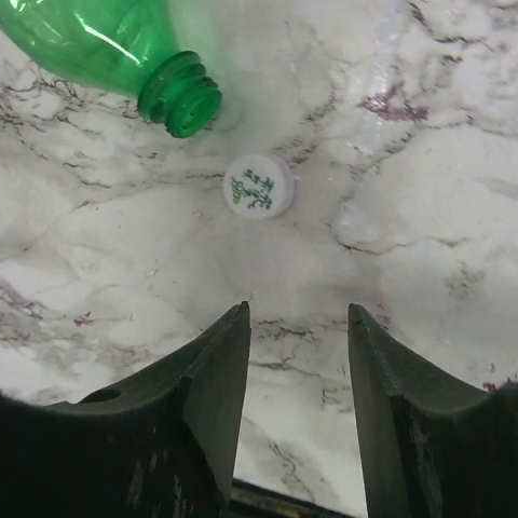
### Which side of the gripper, right or left, faces toward the bottle seen at column 112, row 45 in the camera image?
left

### Which vertical edge of the picture, left or right, is nearest to the bottle seen at column 112, row 45?
left

